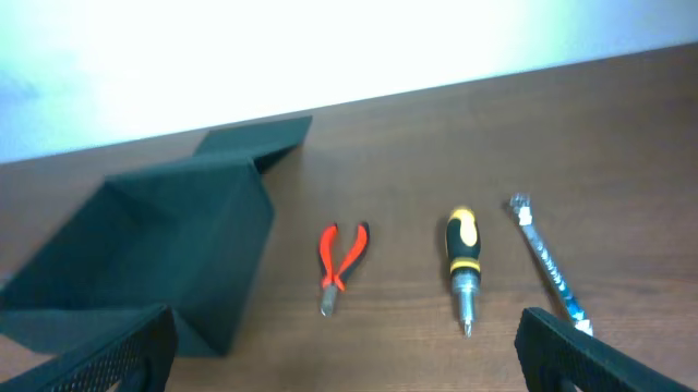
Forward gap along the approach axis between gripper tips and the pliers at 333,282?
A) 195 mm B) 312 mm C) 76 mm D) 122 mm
A) 195 mm

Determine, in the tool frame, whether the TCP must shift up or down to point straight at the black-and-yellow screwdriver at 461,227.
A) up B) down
B) down

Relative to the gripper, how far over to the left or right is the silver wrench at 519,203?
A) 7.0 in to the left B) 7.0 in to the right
B) 7.0 in to the right

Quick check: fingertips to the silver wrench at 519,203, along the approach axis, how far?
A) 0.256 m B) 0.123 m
A) 0.256 m

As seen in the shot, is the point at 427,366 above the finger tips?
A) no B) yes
A) no

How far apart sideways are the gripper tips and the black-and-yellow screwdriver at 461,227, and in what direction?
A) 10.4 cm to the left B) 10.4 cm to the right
B) 10.4 cm to the right

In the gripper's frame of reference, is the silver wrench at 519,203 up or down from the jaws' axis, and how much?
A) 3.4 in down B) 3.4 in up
A) 3.4 in down

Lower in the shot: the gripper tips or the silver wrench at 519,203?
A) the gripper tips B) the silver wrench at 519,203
A) the gripper tips

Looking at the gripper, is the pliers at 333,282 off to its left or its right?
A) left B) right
A) left

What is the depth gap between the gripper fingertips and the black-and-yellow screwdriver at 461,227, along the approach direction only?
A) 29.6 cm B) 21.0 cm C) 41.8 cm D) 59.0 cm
B) 21.0 cm

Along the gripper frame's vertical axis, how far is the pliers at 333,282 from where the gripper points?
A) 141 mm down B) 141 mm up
A) 141 mm down

